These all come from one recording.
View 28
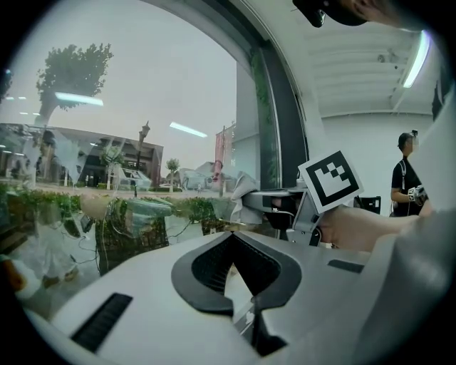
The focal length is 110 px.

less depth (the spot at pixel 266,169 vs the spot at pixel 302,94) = The spot at pixel 266,169
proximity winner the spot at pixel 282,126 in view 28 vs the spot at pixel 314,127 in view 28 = The spot at pixel 282,126 in view 28
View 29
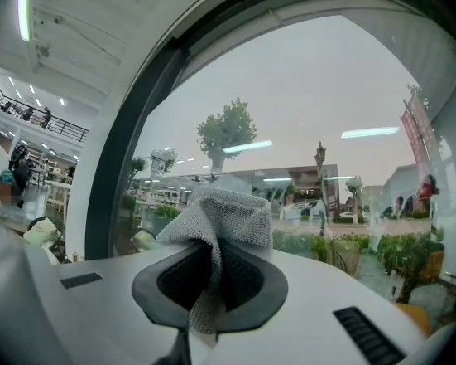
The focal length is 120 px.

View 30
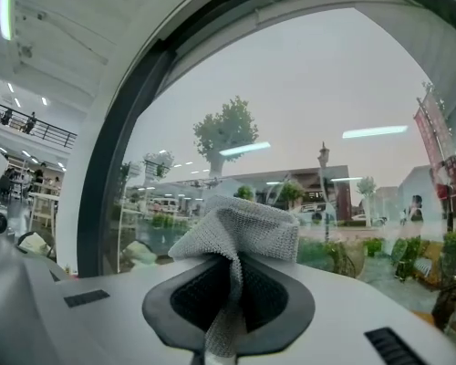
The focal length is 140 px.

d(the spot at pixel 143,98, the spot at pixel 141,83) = 11 cm
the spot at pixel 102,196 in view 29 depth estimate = 41 cm
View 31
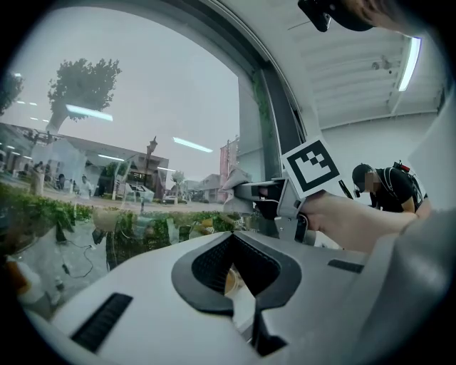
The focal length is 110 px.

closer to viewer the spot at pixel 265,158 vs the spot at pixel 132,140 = The spot at pixel 132,140
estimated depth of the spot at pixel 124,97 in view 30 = 67 cm
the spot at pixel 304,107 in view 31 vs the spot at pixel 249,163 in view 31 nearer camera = The spot at pixel 249,163 in view 31
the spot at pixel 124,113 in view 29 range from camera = 47 cm
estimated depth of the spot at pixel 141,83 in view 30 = 76 cm
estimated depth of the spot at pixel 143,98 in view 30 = 79 cm
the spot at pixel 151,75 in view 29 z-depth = 56 cm
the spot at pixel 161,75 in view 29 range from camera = 63 cm
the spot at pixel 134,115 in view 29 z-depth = 52 cm
